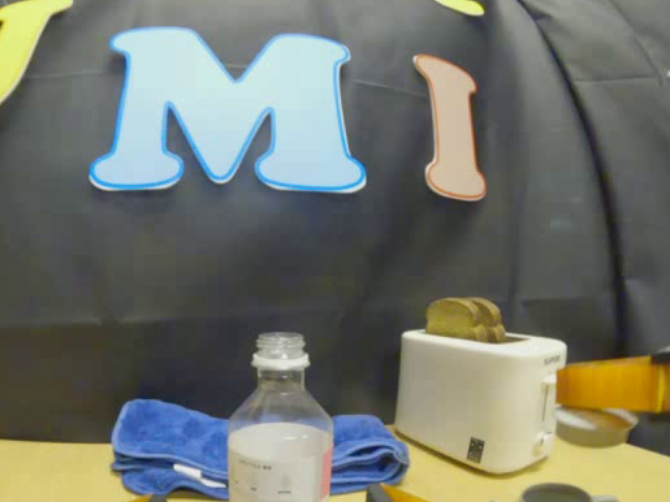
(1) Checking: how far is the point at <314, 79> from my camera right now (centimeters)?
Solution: The point at <314, 79> sits about 57.1 cm away.
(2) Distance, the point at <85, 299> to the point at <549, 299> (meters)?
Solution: roughly 0.731 m
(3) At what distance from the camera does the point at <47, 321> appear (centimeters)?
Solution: 41.1 cm or so.
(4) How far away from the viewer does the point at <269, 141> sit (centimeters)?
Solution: The point at <269, 141> sits about 53.1 cm away.
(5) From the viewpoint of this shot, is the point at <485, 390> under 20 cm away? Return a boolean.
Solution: False
